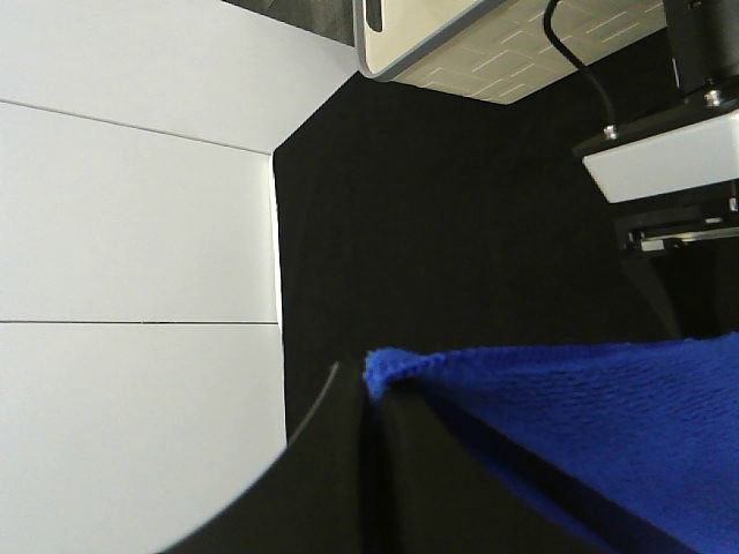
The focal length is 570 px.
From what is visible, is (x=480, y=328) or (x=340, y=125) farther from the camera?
(x=340, y=125)

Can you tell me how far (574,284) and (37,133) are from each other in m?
0.949

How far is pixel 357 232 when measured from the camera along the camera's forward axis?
3.100 feet

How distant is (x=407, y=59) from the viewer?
0.589 metres

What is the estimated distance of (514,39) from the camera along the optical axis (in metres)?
0.558

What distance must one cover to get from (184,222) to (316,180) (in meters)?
0.286

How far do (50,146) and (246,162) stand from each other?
37.2cm

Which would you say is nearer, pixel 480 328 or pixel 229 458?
pixel 480 328

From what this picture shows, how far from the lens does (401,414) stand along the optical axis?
0.092 meters

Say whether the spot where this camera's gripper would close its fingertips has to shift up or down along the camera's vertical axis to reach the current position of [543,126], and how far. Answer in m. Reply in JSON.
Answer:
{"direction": "up", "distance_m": 0.180}

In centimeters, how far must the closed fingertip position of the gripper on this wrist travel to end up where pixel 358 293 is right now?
80.8

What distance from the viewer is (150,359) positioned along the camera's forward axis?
1.020 metres

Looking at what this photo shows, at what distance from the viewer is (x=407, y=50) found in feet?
1.948

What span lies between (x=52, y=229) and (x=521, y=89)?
32.13 inches

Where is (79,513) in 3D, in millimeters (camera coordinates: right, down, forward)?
(-449, 408, 897)

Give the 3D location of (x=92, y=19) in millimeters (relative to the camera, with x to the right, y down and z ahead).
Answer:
(-549, -466, 1151)

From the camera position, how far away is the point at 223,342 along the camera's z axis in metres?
1.089

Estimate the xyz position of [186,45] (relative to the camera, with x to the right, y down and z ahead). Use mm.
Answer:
(-395, -450, 1253)

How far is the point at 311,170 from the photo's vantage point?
1.083 metres

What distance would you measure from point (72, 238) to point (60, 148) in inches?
6.81

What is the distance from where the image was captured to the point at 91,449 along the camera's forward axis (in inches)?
36.68

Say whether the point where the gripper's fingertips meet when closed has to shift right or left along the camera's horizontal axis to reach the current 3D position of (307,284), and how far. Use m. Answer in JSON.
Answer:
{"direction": "left", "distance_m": 0.111}

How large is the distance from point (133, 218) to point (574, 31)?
0.845 metres

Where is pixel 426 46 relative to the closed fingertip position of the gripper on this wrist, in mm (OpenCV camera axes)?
(58, -233, 442)
